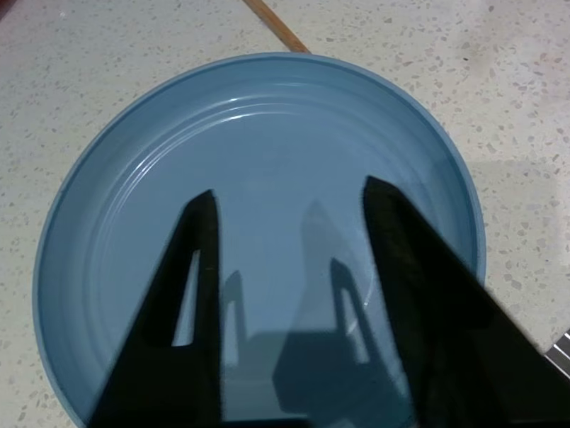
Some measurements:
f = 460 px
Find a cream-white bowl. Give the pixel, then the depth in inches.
Not in view.

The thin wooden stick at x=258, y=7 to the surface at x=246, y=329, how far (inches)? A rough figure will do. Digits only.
8

